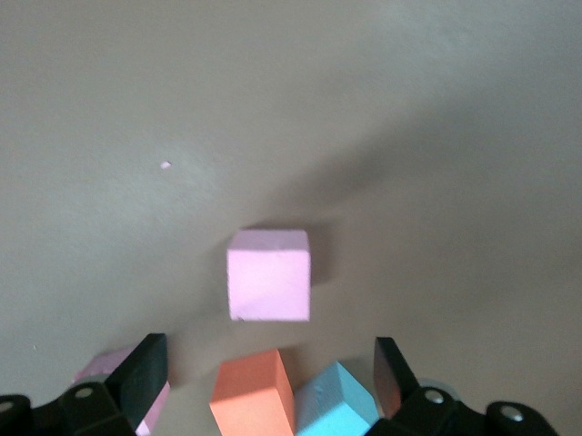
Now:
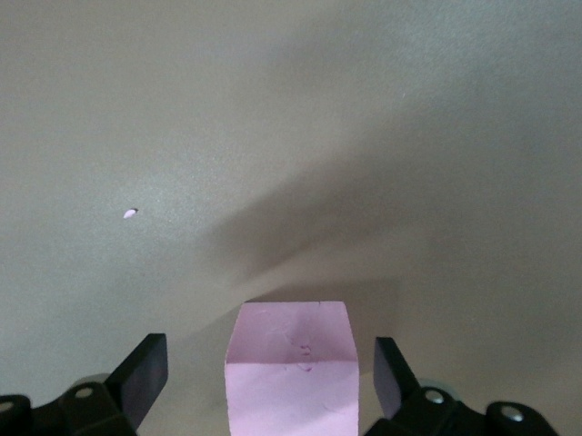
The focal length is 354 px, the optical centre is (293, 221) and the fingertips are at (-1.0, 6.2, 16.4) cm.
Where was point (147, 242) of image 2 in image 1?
[175, 185]
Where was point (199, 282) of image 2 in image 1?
[209, 214]
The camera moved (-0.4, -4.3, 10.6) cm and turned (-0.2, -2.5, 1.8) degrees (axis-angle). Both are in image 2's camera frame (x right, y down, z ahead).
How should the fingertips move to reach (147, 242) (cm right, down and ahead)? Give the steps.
In image 1: (175, 185)
Lens distortion: small
Corrected for the turn = (175, 185) rotated by (0.2, 2.5, -1.8) degrees = (191, 188)
Shift in y = 188 - 242 = -54 px
Pixels from centre = 188 - 221 = -33 px
Depth = (focal length * move down - pixels from centre * move ahead) / shift = (354 * (-4.3) - (-33) * 10.6) / (-54) = (-1522.2 - (-349.8)) / (-54) = -1172.4 / (-54) = 21.7 cm
Right of the camera = (x - centre x) * depth / focal length = (147 - 293) * 21.7 / 354 = -8.9 cm
Down from the camera = (y - centre y) * depth / focal length = (242 - 221) * 21.7 / 354 = 1.3 cm
From the fingertips = (right, down, depth) - fingertips = (-8.9, 1.3, 21.7) - (-1.0, 6.2, 16.4) = (-7.9, -4.9, 5.3) cm
Between the fingers? no
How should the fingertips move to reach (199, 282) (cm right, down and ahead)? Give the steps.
In image 1: (209, 214)
Lens distortion: small
Corrected for the turn = (209, 214) rotated by (0.2, 2.5, -1.8) degrees = (225, 215)
Shift in y = 215 - 282 = -67 px
Pixels from centre = 215 - 221 = -6 px
Depth = (focal length * move down - pixels from centre * move ahead) / shift = (354 * (-4.3) - (-6) * 10.6) / (-67) = (-1522.2 - (-63.6)) / (-67) = -1458.6 / (-67) = 21.8 cm
Right of the camera = (x - centre x) * depth / focal length = (199 - 293) * 21.8 / 354 = -5.8 cm
Down from the camera = (y - centre y) * depth / focal length = (282 - 221) * 21.8 / 354 = 3.8 cm
From the fingertips = (right, down, depth) - fingertips = (-5.8, 3.8, 21.8) - (-1.0, 6.2, 16.4) = (-4.8, -2.4, 5.4) cm
Between the fingers? no
